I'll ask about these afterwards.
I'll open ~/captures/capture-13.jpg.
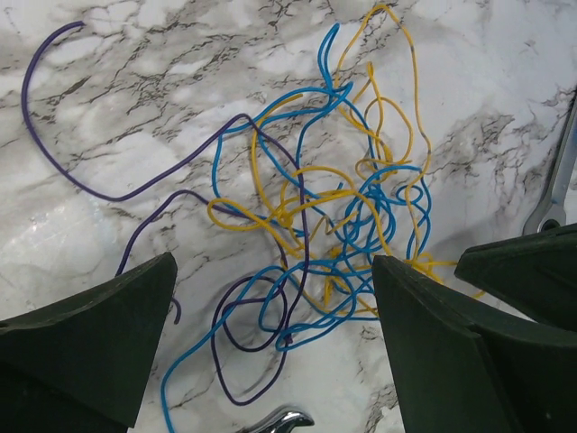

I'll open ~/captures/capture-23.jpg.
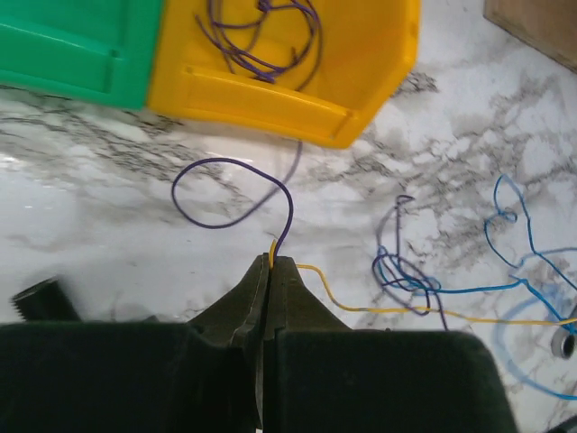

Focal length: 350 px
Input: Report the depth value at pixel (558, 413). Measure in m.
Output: 0.447 metres.
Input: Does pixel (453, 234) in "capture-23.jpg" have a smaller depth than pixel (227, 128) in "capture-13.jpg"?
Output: No.
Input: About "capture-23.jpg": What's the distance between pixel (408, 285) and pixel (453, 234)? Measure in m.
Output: 0.070 metres.
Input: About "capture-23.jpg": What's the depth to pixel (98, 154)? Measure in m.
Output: 0.182 metres.
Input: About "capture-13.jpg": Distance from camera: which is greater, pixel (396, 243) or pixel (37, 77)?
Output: Pixel (396, 243).
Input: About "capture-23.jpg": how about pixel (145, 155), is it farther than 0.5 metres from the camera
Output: No.
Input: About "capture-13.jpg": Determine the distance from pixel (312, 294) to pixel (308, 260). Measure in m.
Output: 0.021 metres.
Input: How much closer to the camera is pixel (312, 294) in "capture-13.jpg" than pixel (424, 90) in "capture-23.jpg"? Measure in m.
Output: 0.093 metres.
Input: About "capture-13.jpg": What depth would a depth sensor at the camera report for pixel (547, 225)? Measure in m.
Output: 0.274 metres.
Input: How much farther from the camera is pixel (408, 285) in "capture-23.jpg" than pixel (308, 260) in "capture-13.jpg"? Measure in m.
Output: 0.105 metres.
